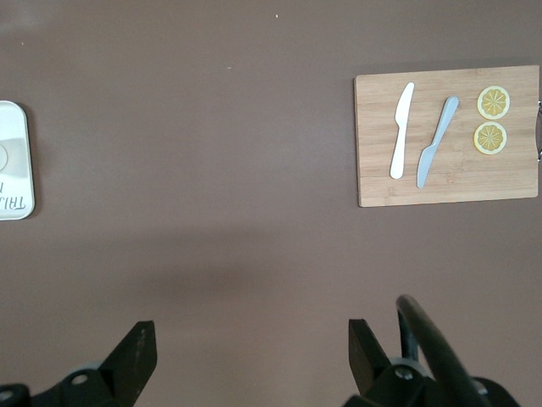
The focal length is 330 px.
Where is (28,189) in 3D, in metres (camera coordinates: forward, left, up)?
(0.616, 0.465, 0.029)

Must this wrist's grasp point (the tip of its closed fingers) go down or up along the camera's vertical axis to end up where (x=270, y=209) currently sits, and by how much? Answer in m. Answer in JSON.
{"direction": "up", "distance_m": 0.050}

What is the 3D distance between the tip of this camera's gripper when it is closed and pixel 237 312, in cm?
49.6

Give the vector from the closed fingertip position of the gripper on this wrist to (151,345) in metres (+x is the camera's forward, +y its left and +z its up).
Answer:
(-0.020, 0.043, -0.002)

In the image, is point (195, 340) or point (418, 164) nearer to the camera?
point (418, 164)

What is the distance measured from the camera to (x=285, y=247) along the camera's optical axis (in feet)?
2.044

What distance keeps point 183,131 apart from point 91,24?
25.7 centimetres

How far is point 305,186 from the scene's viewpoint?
61.4cm

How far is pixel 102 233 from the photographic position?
62.5cm

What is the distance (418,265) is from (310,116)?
1.146 feet

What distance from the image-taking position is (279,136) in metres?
0.608

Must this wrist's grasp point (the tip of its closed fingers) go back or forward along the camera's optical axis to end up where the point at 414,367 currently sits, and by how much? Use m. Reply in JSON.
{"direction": "back", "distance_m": 0.058}

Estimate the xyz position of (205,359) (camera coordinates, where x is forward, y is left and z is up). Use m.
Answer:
(0.641, 0.133, -0.305)

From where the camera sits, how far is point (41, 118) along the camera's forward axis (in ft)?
2.001

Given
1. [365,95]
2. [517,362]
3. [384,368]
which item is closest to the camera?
[384,368]

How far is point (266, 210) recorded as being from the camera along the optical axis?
618 mm

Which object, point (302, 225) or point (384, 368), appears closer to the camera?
point (384, 368)

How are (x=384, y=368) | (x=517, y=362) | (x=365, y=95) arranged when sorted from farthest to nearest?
(x=517, y=362), (x=365, y=95), (x=384, y=368)

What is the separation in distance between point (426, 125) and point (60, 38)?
2.264 ft

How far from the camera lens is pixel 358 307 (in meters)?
0.630

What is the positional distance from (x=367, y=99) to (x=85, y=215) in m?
0.573

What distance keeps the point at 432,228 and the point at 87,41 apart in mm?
731

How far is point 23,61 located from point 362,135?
64.0cm

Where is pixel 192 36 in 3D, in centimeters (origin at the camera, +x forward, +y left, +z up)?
(59.6, 14.7, 30.7)

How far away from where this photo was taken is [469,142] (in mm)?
594

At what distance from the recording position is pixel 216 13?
0.593 metres

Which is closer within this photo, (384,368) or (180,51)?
(384,368)
